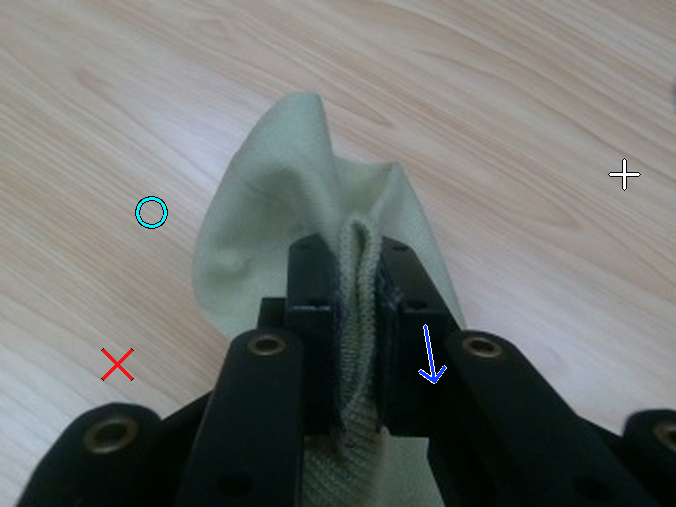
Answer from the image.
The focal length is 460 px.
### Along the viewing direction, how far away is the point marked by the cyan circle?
19.5 cm

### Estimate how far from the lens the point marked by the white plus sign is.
23.3 cm

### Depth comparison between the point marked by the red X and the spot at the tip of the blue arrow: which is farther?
The point marked by the red X

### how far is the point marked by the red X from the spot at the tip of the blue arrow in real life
14.4 cm

